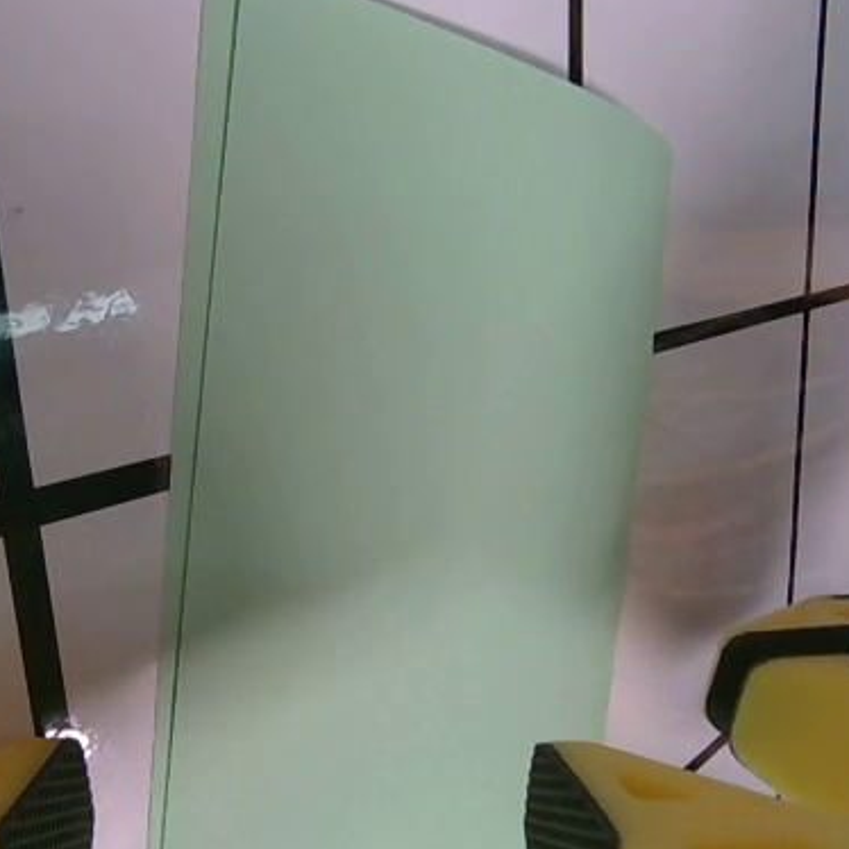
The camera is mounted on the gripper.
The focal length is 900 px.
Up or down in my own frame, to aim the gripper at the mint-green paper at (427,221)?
up
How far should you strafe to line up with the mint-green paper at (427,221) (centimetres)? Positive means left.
-1.6
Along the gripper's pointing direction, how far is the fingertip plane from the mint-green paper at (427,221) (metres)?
0.055
